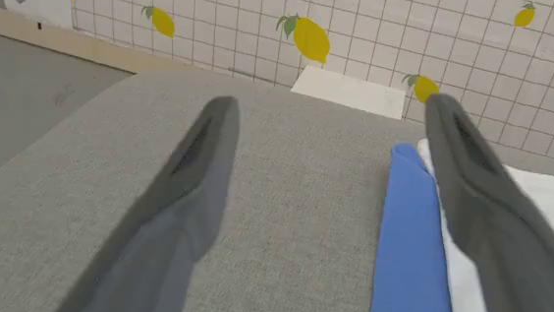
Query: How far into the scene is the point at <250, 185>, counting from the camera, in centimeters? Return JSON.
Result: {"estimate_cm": 37.9}
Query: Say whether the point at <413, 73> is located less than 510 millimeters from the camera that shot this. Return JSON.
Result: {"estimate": false}
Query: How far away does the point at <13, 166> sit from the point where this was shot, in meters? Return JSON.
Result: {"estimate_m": 0.382}
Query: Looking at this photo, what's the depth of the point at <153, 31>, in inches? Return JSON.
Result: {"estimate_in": 42.5}
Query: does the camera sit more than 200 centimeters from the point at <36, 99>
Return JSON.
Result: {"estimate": false}
